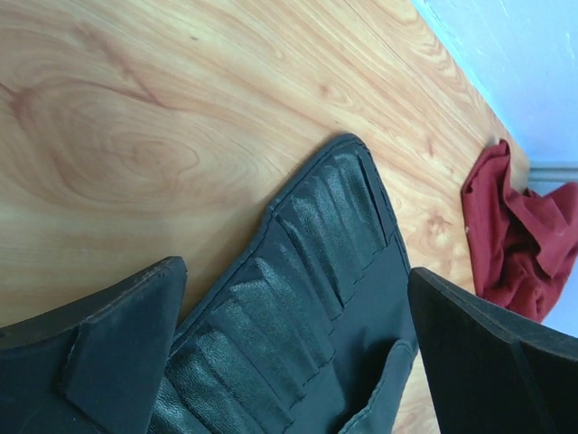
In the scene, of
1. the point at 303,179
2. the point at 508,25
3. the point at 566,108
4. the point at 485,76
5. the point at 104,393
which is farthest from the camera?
the point at 566,108

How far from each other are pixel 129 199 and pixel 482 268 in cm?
42.3

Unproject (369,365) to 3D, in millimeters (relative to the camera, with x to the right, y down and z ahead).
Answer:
(55, 101, 262)

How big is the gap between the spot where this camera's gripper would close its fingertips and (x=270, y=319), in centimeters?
4.7

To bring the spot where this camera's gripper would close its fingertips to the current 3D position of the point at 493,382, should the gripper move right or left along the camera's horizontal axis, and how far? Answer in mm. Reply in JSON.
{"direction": "right", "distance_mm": 41}

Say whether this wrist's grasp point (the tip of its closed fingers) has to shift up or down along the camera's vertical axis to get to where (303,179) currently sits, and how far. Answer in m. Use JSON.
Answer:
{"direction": "up", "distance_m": 0.039}

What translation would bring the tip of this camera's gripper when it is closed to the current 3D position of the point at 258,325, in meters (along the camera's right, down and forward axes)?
(-0.016, 0.030, 0.030)

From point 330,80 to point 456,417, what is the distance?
0.573ft

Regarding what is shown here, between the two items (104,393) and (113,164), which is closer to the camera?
(104,393)

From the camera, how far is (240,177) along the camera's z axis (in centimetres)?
17.4

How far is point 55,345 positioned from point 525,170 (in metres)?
0.681

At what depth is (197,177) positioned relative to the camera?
0.517ft

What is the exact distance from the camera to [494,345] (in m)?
0.081

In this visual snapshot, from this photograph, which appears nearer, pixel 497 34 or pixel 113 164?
pixel 113 164

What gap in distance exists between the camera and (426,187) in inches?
12.80

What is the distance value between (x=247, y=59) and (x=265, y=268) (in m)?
0.094

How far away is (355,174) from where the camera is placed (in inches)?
9.19

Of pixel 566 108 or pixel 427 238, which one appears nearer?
pixel 427 238

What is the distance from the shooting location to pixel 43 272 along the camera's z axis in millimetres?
119

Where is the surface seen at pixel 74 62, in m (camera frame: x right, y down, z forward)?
(-0.066, -0.048, 0.121)

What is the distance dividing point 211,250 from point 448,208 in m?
0.275

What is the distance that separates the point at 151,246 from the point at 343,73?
148mm

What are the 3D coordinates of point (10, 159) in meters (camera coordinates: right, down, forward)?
(-0.079, -0.016, 0.111)

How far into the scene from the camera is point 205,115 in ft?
0.517

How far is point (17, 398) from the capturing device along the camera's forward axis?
0.061 meters

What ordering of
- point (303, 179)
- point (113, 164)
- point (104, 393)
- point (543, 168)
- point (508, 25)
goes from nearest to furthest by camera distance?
point (104, 393), point (113, 164), point (303, 179), point (508, 25), point (543, 168)

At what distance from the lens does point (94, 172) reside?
0.420 feet
